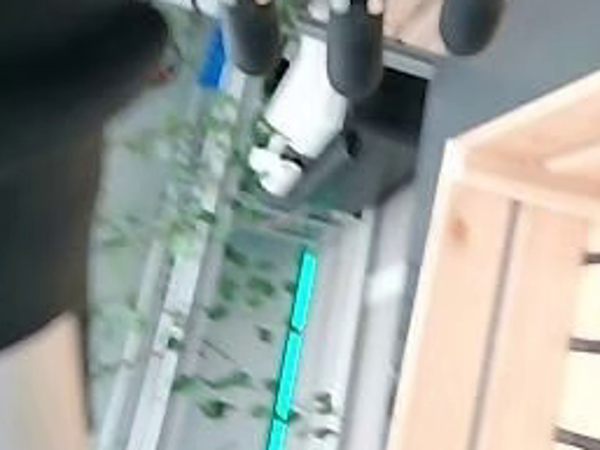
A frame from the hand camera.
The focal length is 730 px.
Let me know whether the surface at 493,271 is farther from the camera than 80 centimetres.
no
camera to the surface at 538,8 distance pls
That's 65.7 centimetres.
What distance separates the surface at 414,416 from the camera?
The camera is 45.8 centimetres from the surface at 414,416.
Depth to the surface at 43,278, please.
I'd estimate 7.0 centimetres.
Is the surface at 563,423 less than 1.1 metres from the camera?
yes
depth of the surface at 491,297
Around 48.6 centimetres.
